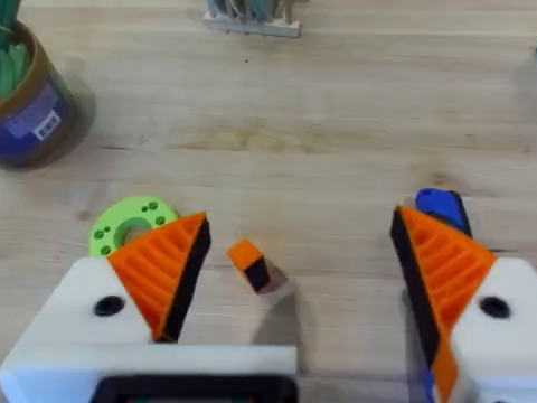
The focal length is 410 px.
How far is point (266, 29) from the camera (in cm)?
52.7
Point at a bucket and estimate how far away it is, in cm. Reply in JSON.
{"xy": [10, 112], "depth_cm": 38.7}
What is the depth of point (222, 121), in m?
0.478
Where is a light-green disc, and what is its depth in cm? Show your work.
Position in the image: (133, 224)
Opposite edges: (89, 240), (163, 201)
Size in pixels = √((163 − 89)² + (240 − 201)²) = 84 px
True size ≈ 8.0 cm
Distance = focal length × true size ÷ size in pixels = 410 × 8.0 ÷ 84 = 39.0 cm
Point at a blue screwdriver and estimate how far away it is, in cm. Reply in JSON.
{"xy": [441, 206], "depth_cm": 38.4}
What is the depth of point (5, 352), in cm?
37.6
